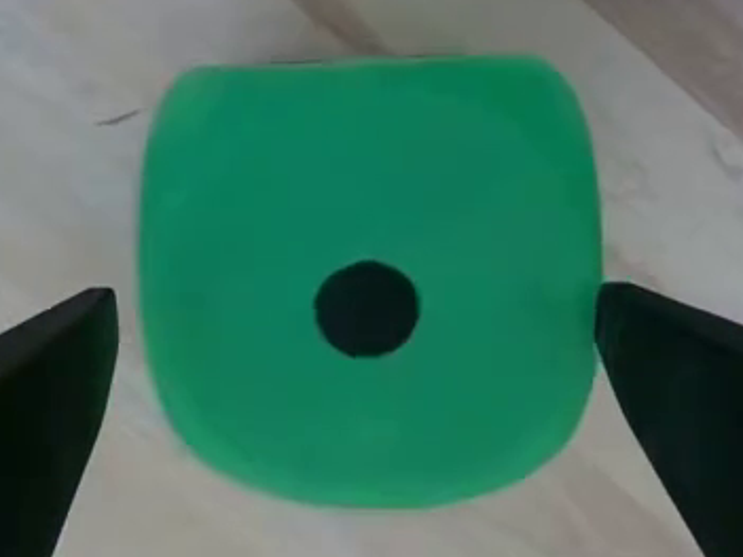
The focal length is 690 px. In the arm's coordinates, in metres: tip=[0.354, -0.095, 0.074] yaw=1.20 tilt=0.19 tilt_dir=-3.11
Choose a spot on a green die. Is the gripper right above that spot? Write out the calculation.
Green die: pixel (367, 299)
Where the gripper would land: (356, 302)
Offset right in the image ≈ 0.002 m
Offset up in the image ≈ 0.001 m
Image right, in the arm's axes = (cos(yaw), sin(yaw)) = (cos(1.20), sin(1.20)) = (0.362, 0.932)
Image up, in the arm's axes = (-sin(yaw), cos(yaw)) = (-0.932, 0.362)
Move = offset right * image right + offset up * image up = 0.002 * (0.362, 0.932) + 0.001 * (-0.932, 0.362) = (0.000, 0.002) m
New position = tip + move = (0.354, -0.095) + (0.000, 0.002) = (0.354, -0.093) m
Distance to move = sqrt(0.000^2 + 0.002^2) = 0.002 m
Lined up (within 0.02 m)? 0.002 < 0.02, so yes
